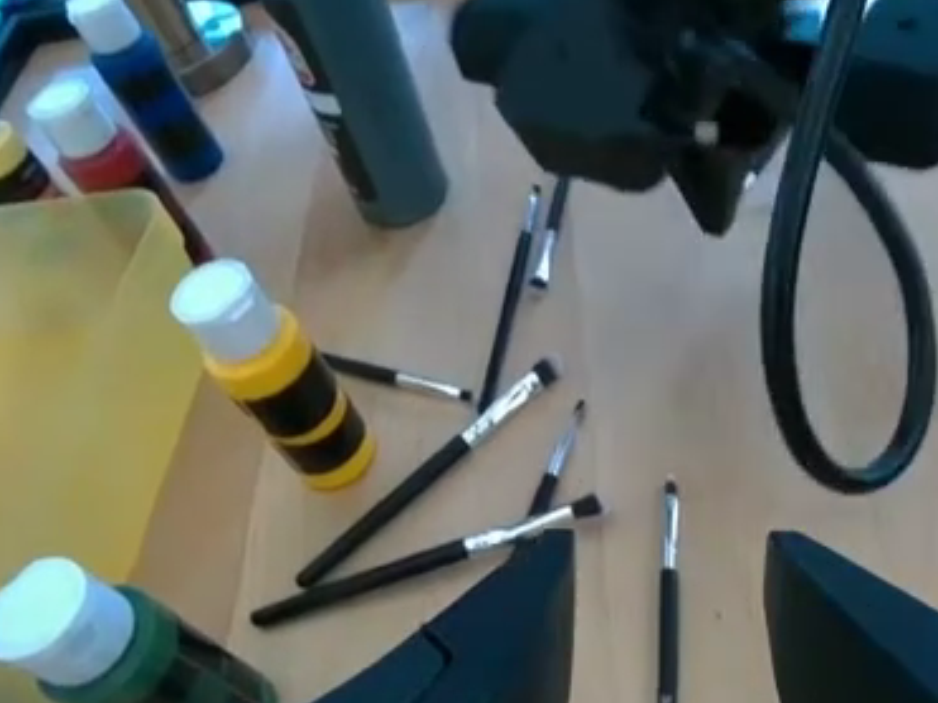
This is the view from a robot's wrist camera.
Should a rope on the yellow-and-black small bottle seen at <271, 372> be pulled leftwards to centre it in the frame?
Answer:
no
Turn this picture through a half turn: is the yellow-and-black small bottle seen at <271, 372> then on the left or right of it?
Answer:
right
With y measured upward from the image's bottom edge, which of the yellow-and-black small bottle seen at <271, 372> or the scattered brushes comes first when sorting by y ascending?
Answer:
the scattered brushes
